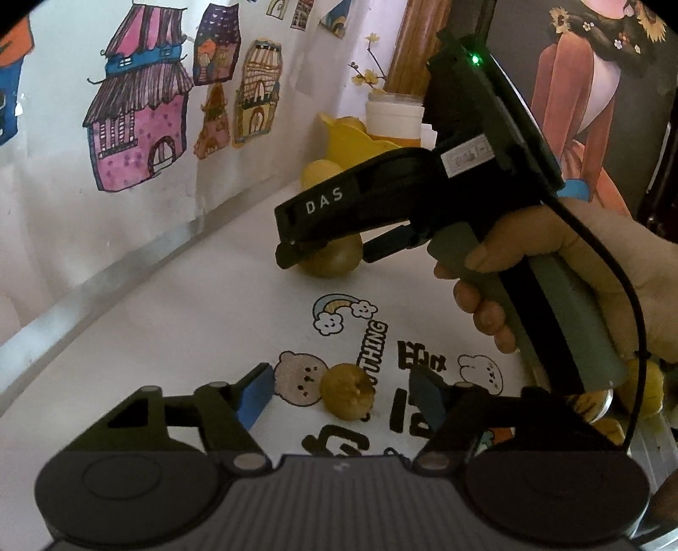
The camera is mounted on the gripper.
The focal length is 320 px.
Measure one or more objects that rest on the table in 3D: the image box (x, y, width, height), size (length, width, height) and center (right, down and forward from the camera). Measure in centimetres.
small brown ball: [320, 364, 55, 57], [2.7, 1.9, 2.6], [0.2, 6.2, 15.0] cm

